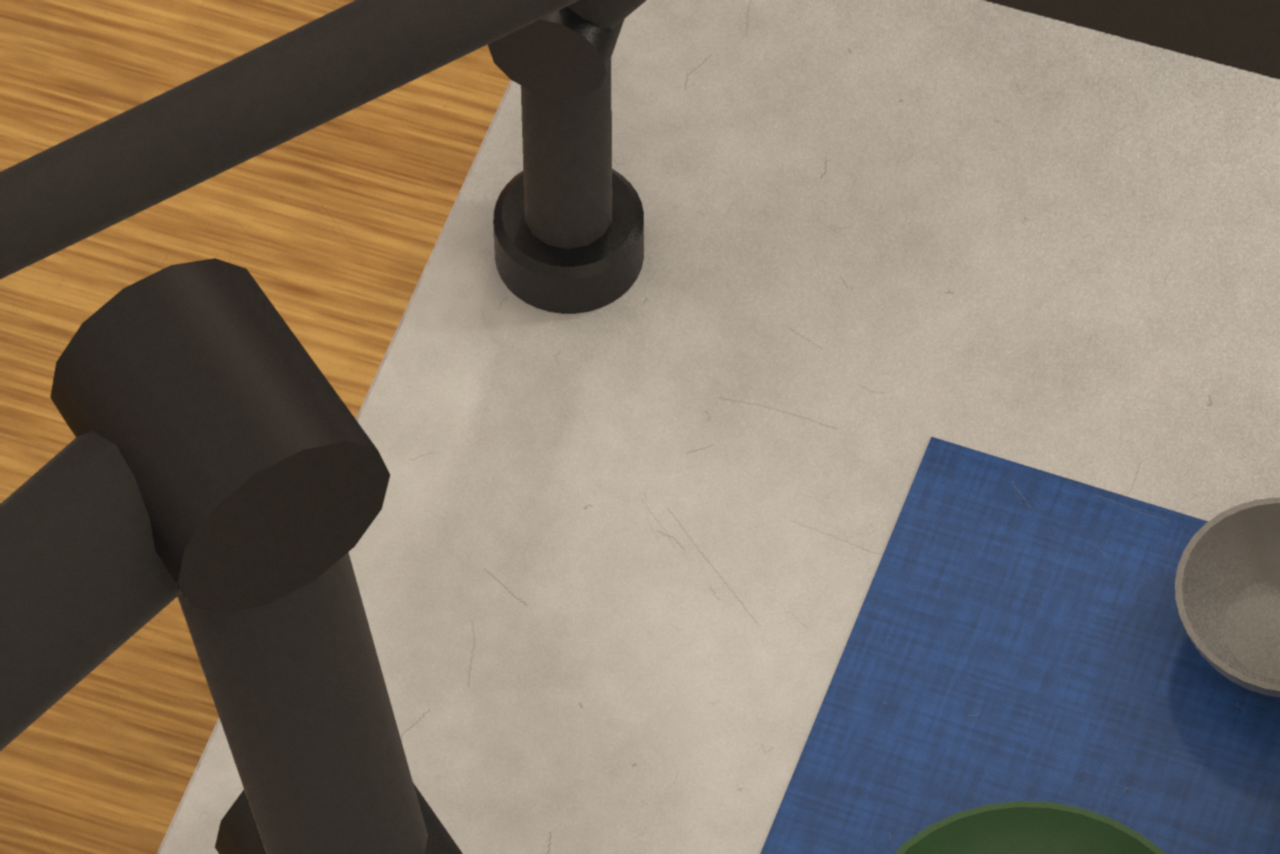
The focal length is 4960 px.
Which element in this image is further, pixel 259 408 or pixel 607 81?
pixel 607 81

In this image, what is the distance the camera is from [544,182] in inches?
86.64

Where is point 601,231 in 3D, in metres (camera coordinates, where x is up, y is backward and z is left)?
(0.088, -2.238, 0.017)

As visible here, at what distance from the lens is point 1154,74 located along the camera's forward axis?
2338mm

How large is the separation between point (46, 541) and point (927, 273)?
74.0 centimetres

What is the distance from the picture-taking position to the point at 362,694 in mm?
1773

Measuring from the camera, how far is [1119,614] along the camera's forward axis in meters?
2.169

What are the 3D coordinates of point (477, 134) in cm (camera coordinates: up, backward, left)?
(18.7, -317.5, 10.4)

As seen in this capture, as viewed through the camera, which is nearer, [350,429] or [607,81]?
[350,429]

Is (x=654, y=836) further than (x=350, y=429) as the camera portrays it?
Yes

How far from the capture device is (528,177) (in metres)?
2.211

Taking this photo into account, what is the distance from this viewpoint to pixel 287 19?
127.05 inches

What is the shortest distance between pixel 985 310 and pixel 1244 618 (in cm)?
19.9

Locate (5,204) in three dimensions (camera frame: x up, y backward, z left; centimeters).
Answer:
(9.1, -201.8, 25.8)

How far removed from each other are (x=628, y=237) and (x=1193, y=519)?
0.933 feet

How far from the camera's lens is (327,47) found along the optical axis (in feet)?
6.609

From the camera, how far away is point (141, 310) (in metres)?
1.626

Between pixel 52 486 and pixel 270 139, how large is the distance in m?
0.423

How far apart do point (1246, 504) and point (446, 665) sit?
35.6cm

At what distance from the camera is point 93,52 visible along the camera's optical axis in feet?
10.537

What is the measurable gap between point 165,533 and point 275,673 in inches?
5.15
